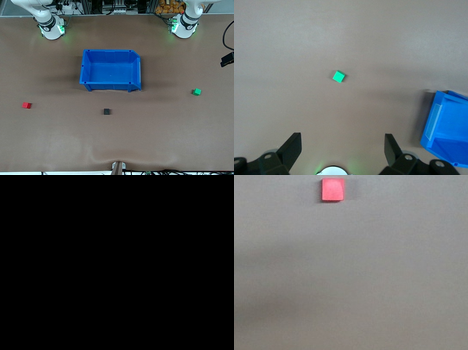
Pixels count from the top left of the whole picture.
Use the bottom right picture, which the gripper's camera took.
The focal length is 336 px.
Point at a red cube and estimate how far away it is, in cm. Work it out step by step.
Pixel: (333, 190)
Endpoints: (332, 178), (332, 202)
Size in pixels = 202 − 178 = 24 px
Physical size ≈ 3.9 cm
Distance = focal length × physical size / size in pixels = 336 × 3.9 / 24 = 54.6 cm
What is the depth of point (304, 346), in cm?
62.8
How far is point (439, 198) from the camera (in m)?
0.579
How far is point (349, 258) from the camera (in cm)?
59.7
